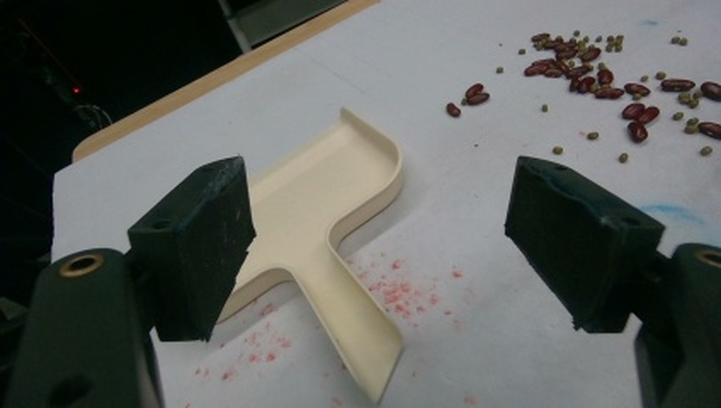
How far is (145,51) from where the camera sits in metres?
1.535

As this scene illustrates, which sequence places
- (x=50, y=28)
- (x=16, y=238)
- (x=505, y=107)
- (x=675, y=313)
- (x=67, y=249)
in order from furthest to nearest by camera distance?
1. (x=50, y=28)
2. (x=16, y=238)
3. (x=67, y=249)
4. (x=505, y=107)
5. (x=675, y=313)

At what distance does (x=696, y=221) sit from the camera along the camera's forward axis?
0.174m

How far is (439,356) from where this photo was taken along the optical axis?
164mm

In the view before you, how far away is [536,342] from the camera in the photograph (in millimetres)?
158

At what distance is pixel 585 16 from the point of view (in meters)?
0.311

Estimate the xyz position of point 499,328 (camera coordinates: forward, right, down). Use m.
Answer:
(0.165, 0.062, 0.056)

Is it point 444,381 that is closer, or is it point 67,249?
point 444,381

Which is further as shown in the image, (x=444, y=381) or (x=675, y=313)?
(x=444, y=381)

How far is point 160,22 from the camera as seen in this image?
4.833ft

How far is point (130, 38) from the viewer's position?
1488 millimetres

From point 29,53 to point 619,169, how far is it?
194.1cm

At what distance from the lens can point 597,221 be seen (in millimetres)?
75

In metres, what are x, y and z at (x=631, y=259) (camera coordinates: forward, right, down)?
(0.072, 0.053, 0.011)

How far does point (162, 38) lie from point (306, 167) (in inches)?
63.29

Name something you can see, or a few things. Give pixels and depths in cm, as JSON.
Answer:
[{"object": "dustpan", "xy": [330, 194], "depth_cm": 24.6}]

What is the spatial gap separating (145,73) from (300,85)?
158.1 cm

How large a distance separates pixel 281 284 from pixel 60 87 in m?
1.784
